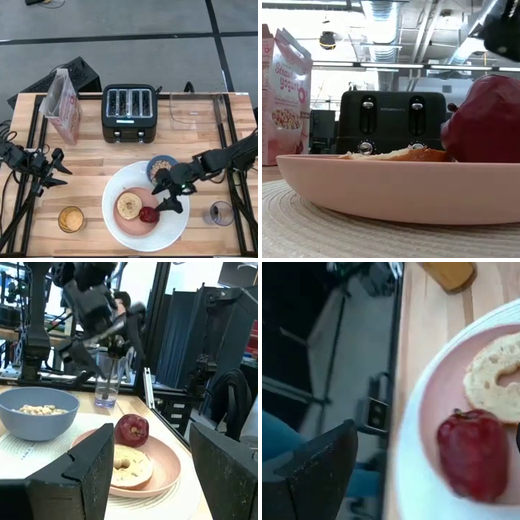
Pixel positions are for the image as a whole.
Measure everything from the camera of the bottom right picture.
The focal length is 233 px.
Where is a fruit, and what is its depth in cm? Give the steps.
Position in the image: (473, 452)
Edge pixels: (472, 410), (472, 499)
Size in the image = 499 - 410 = 89 px
True size ≈ 8.0 cm
Depth = focal length × true size / size in the image = 233 × 8.0 / 89 = 20.9 cm
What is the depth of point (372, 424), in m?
0.334
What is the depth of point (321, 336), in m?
2.978
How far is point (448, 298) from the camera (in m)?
0.400
